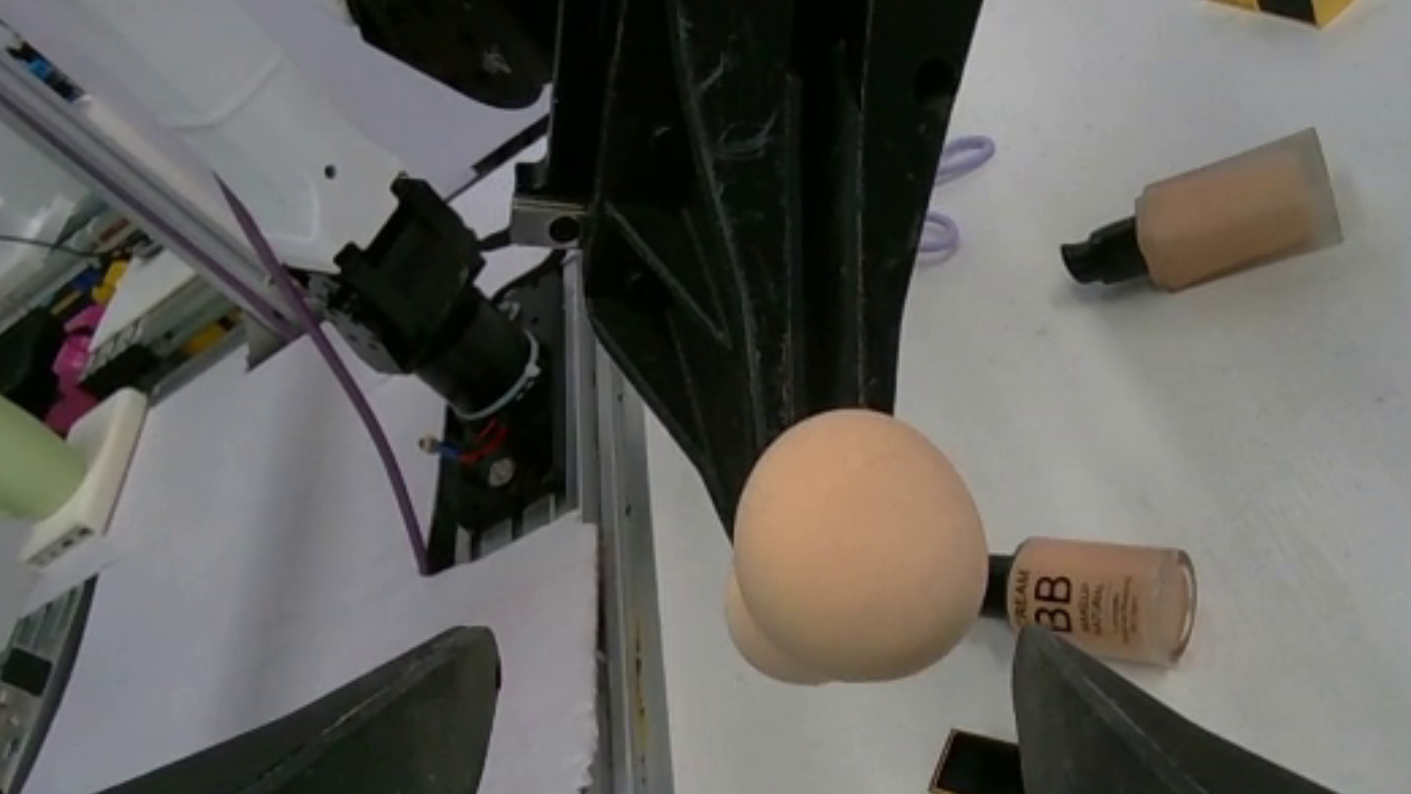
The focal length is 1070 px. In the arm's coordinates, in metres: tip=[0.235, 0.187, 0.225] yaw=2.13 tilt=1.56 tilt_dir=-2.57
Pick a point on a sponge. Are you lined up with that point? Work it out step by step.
Sponge: at (851, 543)
Spot straight below the gripper: (777, 669)
Gap right in the image ≈ 0.020 m
Gap up in the image ≈ 0.005 m
Image right, in the arm's axes = (cos(yaw), sin(yaw)) = (cos(2.13), sin(2.13)) = (-0.531, 0.848)
Image up, in the arm's axes = (-sin(yaw), cos(yaw)) = (-0.848, -0.531)
Move = gap right · image right + gap up · image up = 0.020 · (-0.531, 0.848) + 0.005 · (-0.848, -0.531) = (-0.015, 0.014) m
Target = tip + move = (0.235, 0.187) + (-0.015, 0.014) = (0.220, 0.201) m
Length of the move = √((-0.015)² + 0.014²) = 0.021 m
Lined up (within 0.02 m)? 0.021 ≥ 0.02, so no
